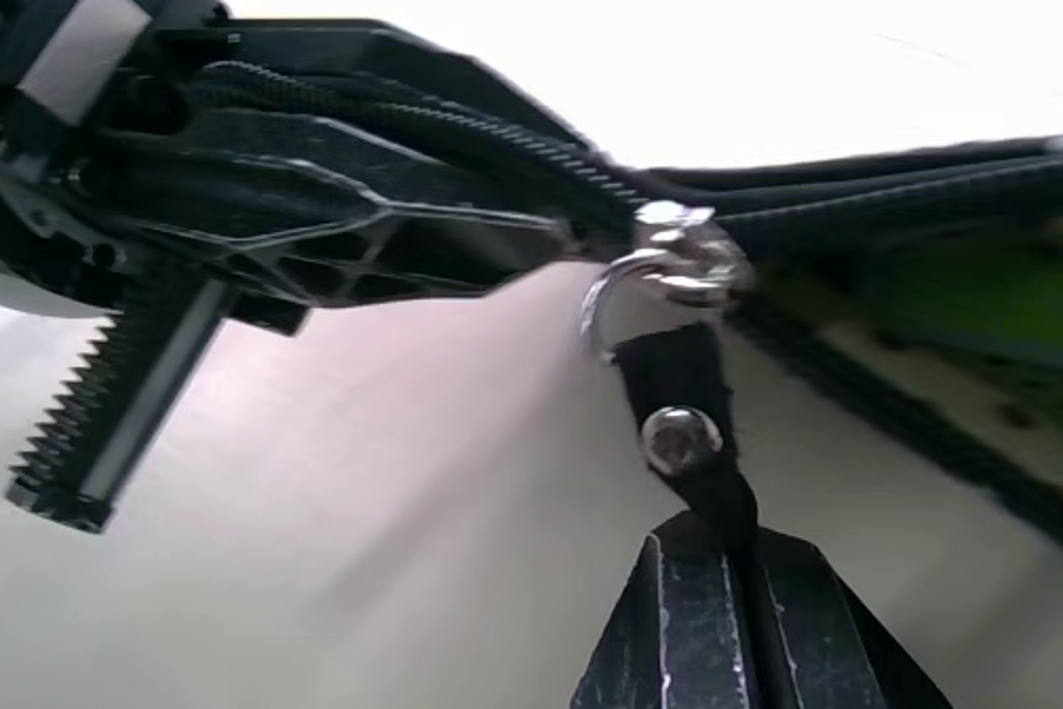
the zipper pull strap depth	8.0 cm
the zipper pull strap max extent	2.0 cm
